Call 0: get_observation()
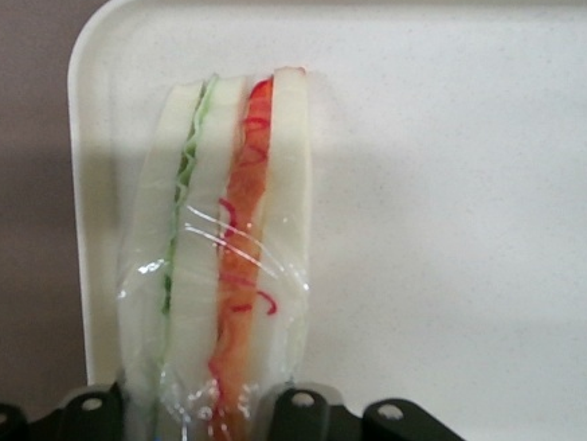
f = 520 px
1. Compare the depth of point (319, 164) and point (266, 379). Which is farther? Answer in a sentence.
Point (319, 164) is the more distant one.
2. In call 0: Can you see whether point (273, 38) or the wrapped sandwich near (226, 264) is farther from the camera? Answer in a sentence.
Point (273, 38) lies farther out.
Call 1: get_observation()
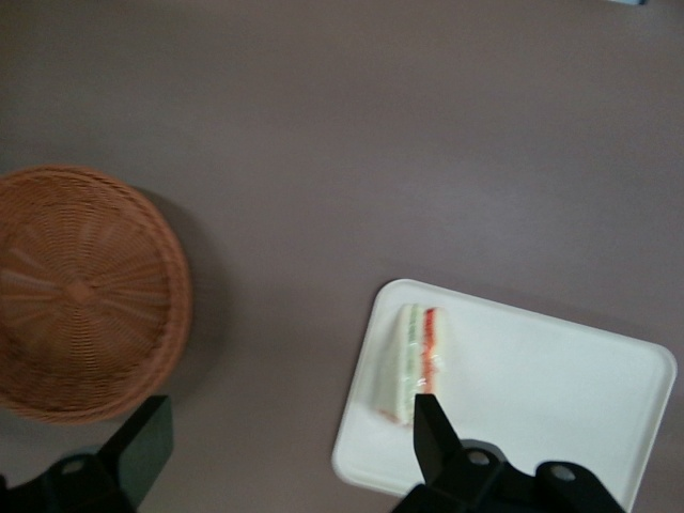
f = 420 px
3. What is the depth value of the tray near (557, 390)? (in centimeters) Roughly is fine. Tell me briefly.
51 cm from the camera.
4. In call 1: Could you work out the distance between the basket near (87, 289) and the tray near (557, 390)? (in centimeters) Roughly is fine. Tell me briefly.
Somewhere around 59 cm.
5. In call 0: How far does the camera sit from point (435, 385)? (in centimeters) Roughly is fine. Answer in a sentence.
Point (435, 385) sits about 21 cm away.
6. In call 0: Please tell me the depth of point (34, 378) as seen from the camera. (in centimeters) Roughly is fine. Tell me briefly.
Roughly 22 cm from the viewpoint.
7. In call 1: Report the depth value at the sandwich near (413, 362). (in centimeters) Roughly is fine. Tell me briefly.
51 cm or so.
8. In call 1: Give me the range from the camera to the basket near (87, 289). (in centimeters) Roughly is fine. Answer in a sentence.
I'd say 50 cm.
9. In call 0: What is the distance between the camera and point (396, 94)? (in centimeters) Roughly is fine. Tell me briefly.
Around 19 cm.
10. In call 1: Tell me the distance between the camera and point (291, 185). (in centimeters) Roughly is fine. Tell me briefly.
Maybe 50 cm.
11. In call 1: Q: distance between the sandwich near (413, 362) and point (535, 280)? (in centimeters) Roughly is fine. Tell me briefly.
Roughly 18 cm in a straight line.
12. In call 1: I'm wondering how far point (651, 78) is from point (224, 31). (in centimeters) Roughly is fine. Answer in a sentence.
My estimate is 51 cm.
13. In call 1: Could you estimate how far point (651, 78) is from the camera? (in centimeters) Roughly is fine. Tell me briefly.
Close to 49 cm.
